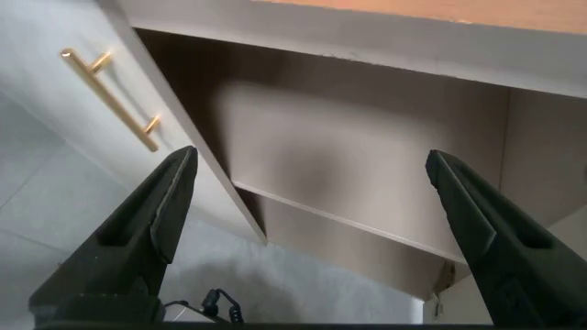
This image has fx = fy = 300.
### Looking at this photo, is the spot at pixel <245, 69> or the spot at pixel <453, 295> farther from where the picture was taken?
the spot at pixel <245, 69>

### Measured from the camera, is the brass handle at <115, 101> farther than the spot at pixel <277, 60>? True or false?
false

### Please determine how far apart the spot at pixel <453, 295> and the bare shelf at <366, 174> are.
approximately 22.0 cm

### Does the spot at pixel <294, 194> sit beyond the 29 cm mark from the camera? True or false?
true

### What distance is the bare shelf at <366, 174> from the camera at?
approximately 47.0 cm

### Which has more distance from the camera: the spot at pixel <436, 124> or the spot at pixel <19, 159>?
the spot at pixel <19, 159>

